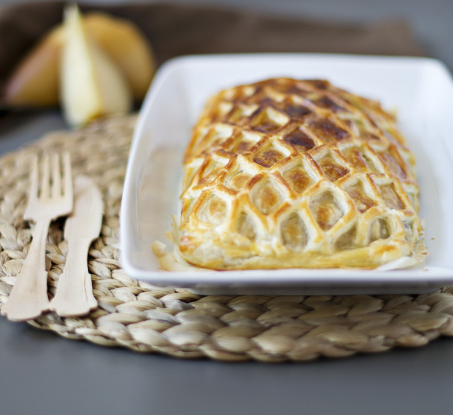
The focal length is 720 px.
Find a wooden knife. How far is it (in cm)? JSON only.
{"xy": [78, 250], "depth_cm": 38.8}
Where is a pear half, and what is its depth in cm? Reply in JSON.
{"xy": [89, 76], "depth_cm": 54.6}
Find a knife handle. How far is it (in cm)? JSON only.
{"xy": [73, 282], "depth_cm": 36.6}
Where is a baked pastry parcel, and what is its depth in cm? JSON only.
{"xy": [296, 181], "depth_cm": 36.2}
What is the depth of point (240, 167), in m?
0.372
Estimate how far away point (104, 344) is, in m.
0.346
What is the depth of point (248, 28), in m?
0.675
